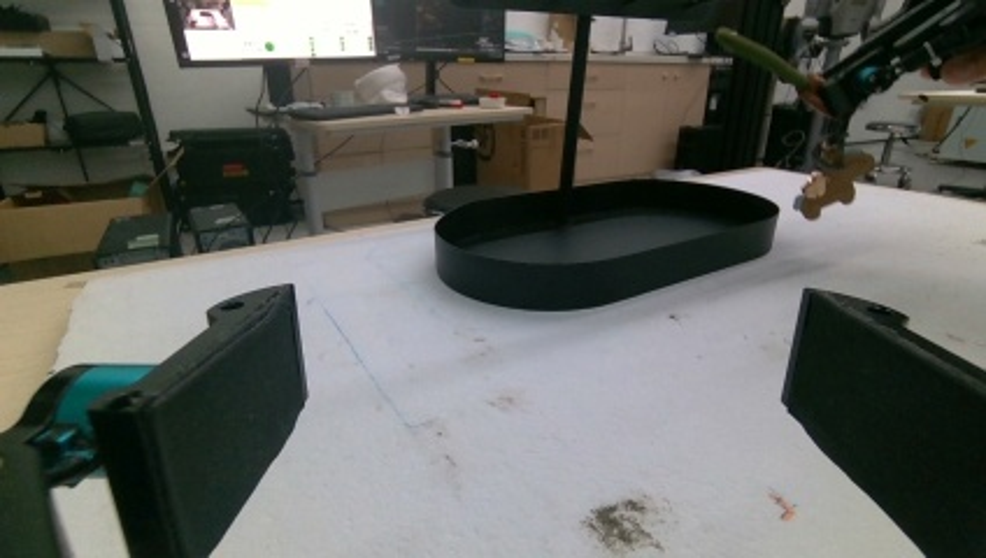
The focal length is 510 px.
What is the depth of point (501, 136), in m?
2.250
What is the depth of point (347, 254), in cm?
39.5
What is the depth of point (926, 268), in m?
0.387
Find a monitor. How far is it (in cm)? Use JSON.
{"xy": [233, 31], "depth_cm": 149.9}
